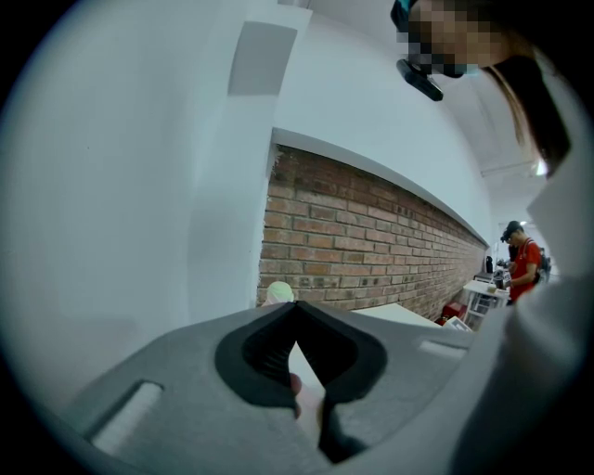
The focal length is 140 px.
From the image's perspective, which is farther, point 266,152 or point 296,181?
point 296,181

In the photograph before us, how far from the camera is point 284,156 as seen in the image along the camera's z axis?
52.1cm

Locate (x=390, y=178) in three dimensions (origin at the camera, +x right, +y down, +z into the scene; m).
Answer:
(0.448, -0.270, 0.569)

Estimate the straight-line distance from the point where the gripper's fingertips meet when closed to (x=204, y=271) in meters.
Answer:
0.280

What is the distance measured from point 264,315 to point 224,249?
0.838 ft

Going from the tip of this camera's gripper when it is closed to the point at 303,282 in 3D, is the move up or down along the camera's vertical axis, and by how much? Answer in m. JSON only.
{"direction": "down", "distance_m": 0.141}

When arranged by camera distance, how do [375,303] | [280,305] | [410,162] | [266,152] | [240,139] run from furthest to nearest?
1. [375,303]
2. [410,162]
3. [266,152]
4. [240,139]
5. [280,305]

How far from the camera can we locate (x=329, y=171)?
575 mm

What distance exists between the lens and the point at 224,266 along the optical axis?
295mm

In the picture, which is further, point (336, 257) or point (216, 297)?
point (336, 257)

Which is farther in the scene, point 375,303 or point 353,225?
point 375,303

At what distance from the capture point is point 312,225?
558mm

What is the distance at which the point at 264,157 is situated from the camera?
0.309 m

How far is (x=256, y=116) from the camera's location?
29.7 centimetres

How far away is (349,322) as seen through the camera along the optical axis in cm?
7.2

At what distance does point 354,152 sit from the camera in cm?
43.2

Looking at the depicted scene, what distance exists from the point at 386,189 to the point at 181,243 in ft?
2.920

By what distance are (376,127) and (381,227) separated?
0.474 meters

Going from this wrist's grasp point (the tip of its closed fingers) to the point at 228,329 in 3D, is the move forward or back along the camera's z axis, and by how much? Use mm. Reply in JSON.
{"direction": "back", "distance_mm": 47}

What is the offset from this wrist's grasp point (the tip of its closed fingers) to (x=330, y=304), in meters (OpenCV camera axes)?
(0.150, 0.266, 0.480)

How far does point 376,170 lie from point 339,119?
264 mm

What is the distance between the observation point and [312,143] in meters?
0.427

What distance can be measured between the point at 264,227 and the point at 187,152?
33.8cm

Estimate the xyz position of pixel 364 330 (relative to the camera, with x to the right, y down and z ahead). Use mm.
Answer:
(37, 52, 62)

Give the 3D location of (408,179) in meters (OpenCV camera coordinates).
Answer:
(0.519, -0.256, 0.519)

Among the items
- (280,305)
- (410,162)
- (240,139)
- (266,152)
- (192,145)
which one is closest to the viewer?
(280,305)

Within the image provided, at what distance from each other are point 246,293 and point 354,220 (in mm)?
530
